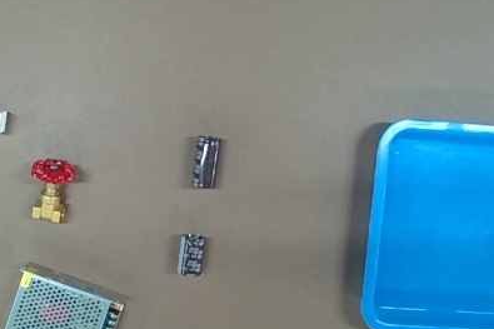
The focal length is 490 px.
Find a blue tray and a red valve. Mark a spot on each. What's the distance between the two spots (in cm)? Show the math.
Blue tray: pixel (474, 234), depth ≈ 61.6 cm
Red valve: pixel (49, 170), depth ≈ 56.7 cm
Gap in the image plane ≈ 53.6 cm
Depth gap = 61.6 - 56.7 = 4.9 cm
Distance = √(gap in the image plane² + depth gap²) = √(53.6² + 4.9²) = 53.8 cm
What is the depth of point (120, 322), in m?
0.620
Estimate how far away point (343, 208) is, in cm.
61.2
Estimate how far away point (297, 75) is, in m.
0.595
